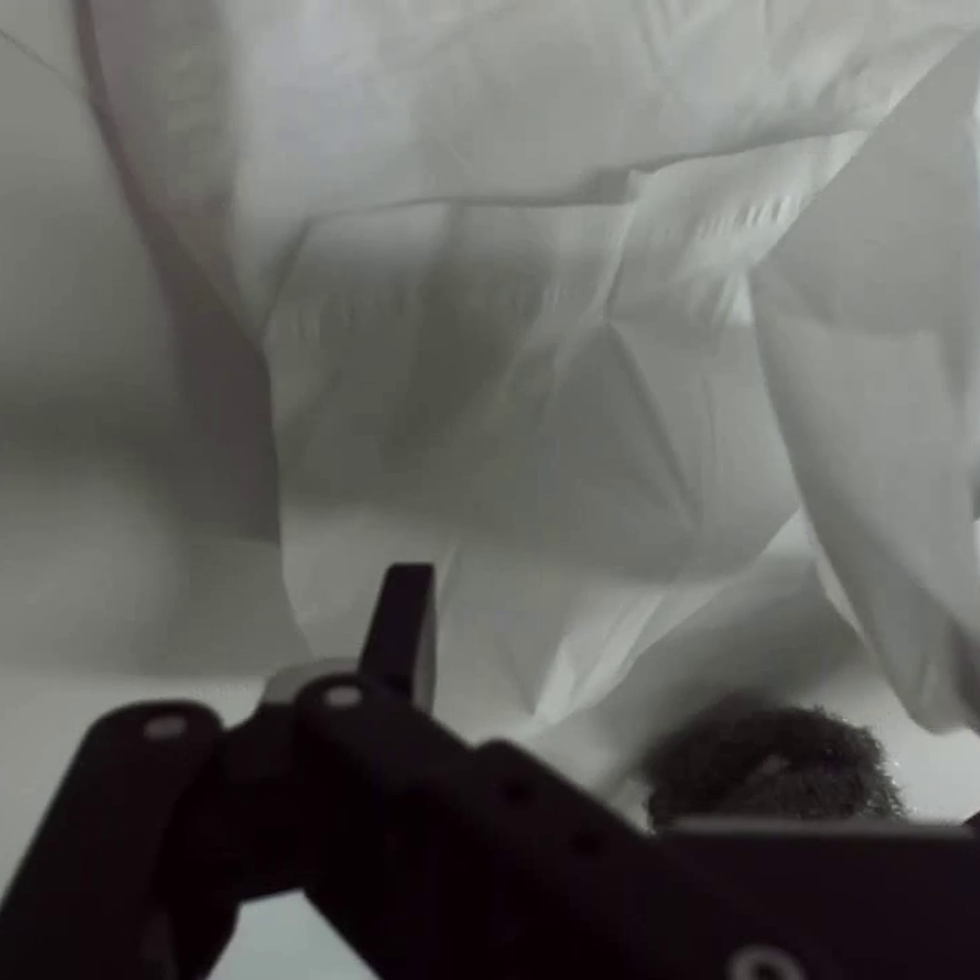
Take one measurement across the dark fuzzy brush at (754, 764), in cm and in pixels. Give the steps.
Real size ≈ 9.4 cm
Edge pixels: (646, 770), (884, 759)
Apparent size = √((884 - 646)² + (770 - 759)²) = 238 px
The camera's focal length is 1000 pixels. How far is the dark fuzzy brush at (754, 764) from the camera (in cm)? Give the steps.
Distance from the camera = focal length × real size / apparent size = 1000 × 9.4 / 238 = 39.5 cm
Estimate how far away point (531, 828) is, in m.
0.086
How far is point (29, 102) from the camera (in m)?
0.196
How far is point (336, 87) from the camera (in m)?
0.200
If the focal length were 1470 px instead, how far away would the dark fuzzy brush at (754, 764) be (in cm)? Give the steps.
Distance from the camera = focal length × real size / apparent size = 1470 × 9.4 / 238 = 58.1 cm
